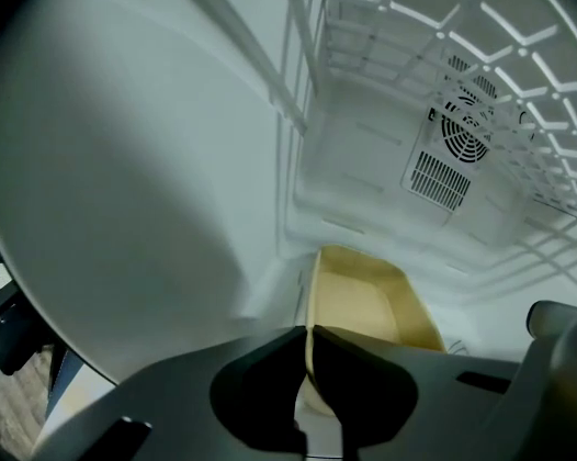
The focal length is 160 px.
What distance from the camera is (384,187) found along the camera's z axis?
0.180 meters

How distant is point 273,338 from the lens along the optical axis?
8.2 cm

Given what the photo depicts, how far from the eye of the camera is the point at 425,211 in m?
0.177

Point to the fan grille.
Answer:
[462,136]

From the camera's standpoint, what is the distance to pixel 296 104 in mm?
102

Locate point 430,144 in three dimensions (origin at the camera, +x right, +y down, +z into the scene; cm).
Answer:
(16.4, -10.7, 14.5)

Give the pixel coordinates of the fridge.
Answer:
(116, 180)

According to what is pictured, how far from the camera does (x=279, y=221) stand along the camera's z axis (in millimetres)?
188

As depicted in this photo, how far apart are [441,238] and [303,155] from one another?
226 mm

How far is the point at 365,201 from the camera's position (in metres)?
0.192

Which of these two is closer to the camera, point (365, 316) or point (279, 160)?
point (279, 160)

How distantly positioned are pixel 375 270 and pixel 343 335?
0.415 ft

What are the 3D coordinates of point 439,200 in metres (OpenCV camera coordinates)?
(0.195, -0.044, 0.166)

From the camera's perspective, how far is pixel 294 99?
94 millimetres

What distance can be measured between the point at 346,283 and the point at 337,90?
224 mm

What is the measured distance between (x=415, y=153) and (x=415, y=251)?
0.451 feet

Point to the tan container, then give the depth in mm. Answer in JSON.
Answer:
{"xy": [364, 294], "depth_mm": 173}

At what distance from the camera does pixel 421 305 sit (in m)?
0.127

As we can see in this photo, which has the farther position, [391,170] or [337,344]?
[391,170]

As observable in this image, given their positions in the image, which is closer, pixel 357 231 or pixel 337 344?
pixel 337 344
